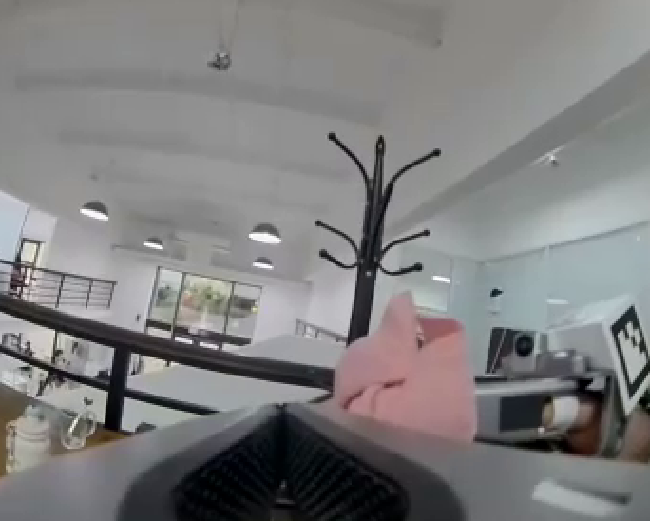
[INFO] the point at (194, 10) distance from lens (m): 1.97
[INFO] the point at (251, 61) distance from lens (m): 2.64
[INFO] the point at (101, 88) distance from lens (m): 2.80
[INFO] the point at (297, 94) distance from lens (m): 3.11
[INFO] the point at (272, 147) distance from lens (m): 4.12
